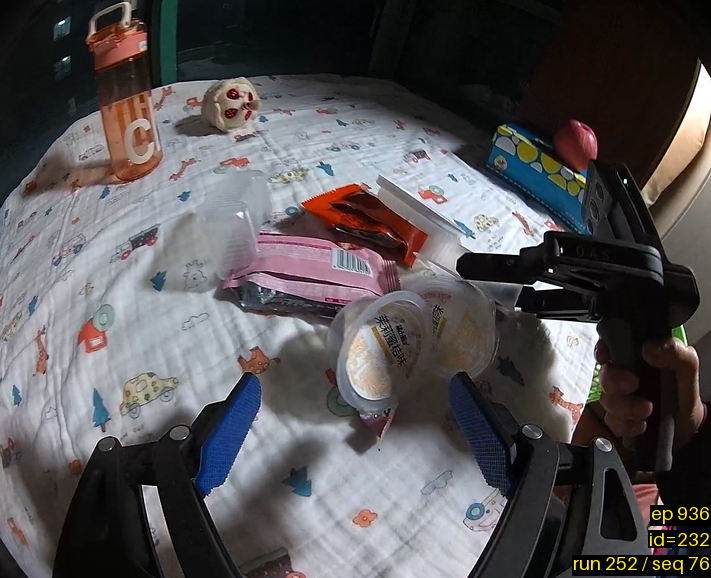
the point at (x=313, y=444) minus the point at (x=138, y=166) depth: -4.1 inches
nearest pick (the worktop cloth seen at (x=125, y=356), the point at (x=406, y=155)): the worktop cloth seen at (x=125, y=356)
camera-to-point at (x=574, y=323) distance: 9.1 inches
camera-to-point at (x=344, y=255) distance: 8.3 inches
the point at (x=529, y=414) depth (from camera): 6.6 inches
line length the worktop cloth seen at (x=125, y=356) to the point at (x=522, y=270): 10.6 inches
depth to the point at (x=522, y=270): 5.9 inches
